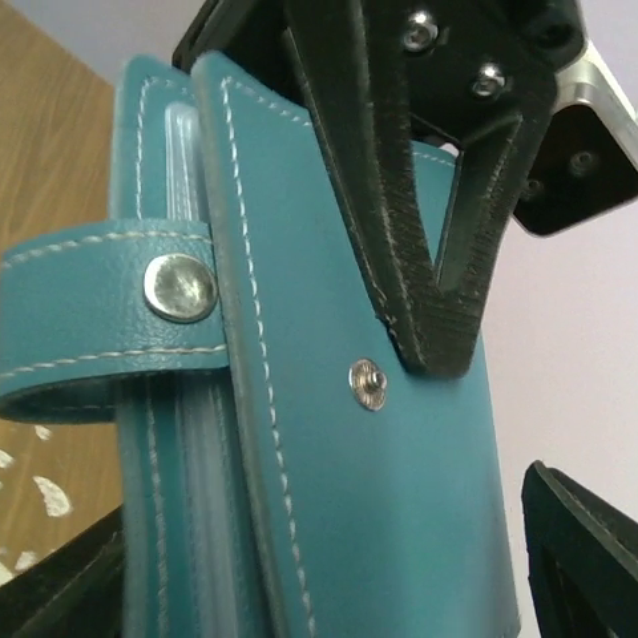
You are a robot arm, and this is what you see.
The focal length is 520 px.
1. how much to nudge the hand left or right for the little strap at [75, 328]
34 millimetres left
2. Up or down relative to the camera picture to get the arm pointing at the little strap at [75, 328]?
Up
